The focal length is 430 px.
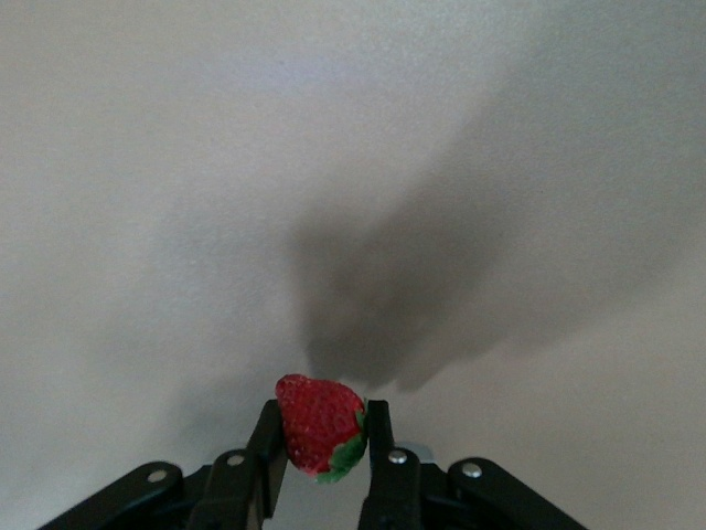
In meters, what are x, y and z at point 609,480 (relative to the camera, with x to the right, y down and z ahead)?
(0.106, 0.089, 0.176)

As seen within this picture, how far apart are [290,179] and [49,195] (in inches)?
3.49

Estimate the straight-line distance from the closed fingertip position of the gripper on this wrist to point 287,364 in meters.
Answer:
0.027

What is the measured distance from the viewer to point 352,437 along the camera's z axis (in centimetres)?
13.2

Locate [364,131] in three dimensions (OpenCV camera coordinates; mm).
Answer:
(3, -43, 138)

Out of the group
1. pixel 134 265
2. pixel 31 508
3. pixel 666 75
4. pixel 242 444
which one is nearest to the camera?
pixel 666 75

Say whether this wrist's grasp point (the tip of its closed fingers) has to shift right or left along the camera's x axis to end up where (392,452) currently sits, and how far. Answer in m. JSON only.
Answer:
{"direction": "right", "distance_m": 0.021}

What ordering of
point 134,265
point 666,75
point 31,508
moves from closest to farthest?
point 666,75, point 134,265, point 31,508

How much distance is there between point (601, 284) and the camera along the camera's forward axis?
0.489 feet

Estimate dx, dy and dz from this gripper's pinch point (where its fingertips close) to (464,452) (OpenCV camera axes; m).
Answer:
(0.056, 0.017, 0.013)

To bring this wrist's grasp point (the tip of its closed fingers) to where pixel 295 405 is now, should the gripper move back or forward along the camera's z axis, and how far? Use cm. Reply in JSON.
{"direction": "back", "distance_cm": 2.6}

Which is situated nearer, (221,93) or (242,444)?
(221,93)

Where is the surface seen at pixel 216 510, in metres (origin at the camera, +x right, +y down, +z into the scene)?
(-0.029, 0.051, 0.089)

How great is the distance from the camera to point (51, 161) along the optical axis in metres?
0.148

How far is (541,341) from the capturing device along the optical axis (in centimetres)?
15.8

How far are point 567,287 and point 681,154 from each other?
0.054 m

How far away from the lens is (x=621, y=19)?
0.122 m

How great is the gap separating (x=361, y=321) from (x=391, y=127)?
0.228ft

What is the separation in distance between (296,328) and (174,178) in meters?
0.069

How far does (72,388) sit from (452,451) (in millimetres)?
164

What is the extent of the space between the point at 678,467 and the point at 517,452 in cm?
6.4

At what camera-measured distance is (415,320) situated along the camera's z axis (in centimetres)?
15.8

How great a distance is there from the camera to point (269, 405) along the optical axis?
0.500ft

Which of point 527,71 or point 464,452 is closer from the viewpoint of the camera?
point 527,71

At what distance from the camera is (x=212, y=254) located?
6.14 inches

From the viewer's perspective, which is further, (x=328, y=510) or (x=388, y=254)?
(x=328, y=510)

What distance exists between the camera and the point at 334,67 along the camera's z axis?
0.132 metres
